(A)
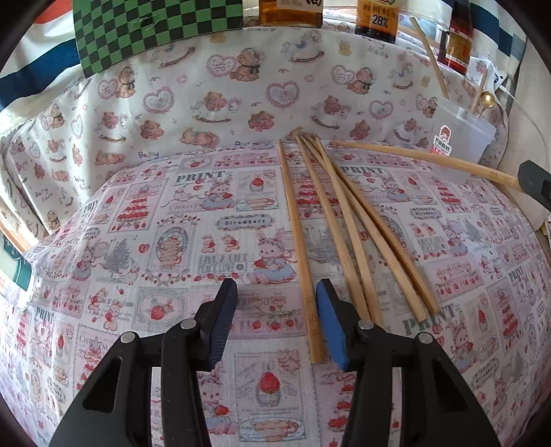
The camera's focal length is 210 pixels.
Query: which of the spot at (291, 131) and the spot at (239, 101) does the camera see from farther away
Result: The spot at (291, 131).
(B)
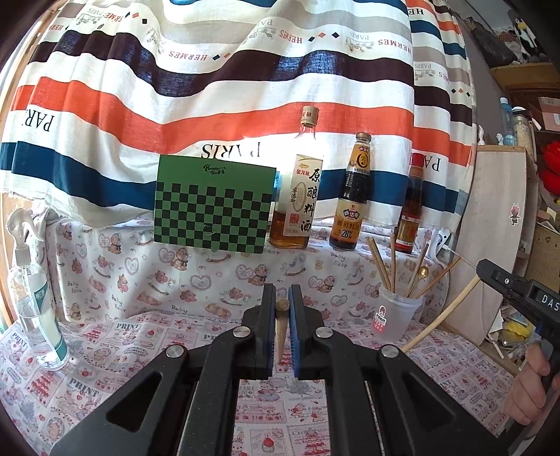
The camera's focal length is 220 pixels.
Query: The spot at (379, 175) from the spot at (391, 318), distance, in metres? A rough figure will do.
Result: Roughly 0.28 m.
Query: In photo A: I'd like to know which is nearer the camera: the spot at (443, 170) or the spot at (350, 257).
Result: The spot at (350, 257).
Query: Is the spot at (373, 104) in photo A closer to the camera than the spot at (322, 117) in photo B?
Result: Yes.
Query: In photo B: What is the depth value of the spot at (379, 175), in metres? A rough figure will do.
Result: Roughly 0.39 m.
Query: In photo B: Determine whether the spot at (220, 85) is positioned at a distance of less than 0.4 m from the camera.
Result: Yes.
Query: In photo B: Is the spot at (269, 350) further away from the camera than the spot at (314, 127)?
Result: No.
